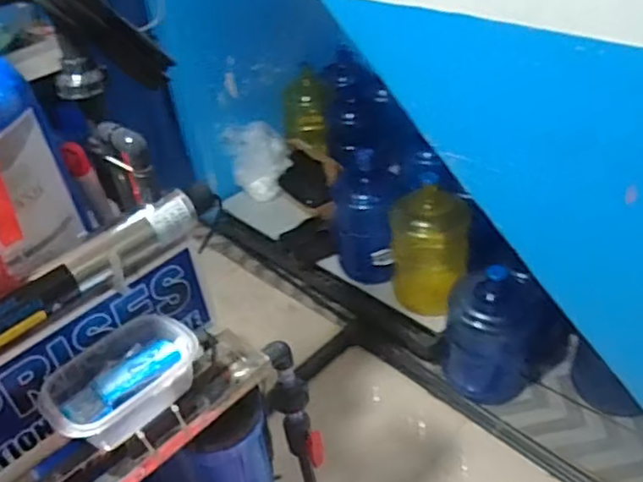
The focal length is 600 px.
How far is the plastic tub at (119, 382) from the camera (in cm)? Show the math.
Edges: (56, 432), (192, 330)
Real span ~ 20.8 cm
Apparent span = sqrt((192 - 56)**2 + (432 - 330)**2) = 170 px
Depth = focal length * real span / apparent span = 600 * 20.8 / 170 = 73.4 cm
